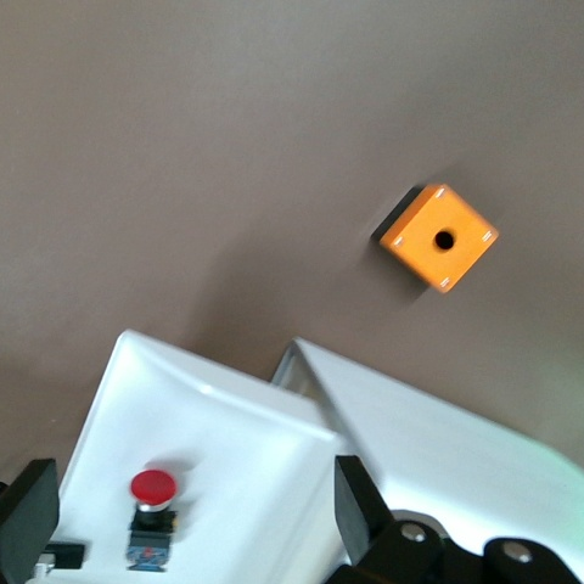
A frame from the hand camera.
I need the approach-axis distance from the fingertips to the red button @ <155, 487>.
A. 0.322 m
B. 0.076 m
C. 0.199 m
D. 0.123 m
C.
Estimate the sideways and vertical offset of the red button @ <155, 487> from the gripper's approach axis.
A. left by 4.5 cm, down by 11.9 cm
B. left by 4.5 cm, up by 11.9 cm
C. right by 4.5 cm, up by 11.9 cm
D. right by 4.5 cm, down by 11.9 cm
A.
